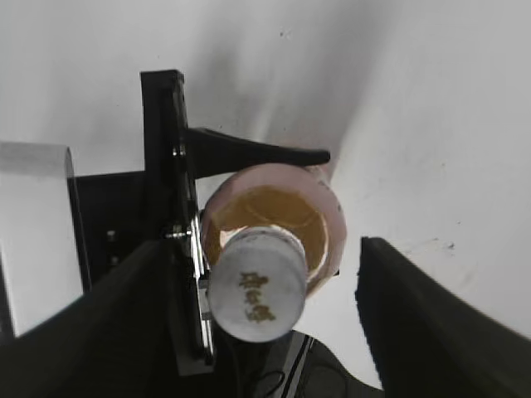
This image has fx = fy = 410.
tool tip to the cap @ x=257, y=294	0.4 inches
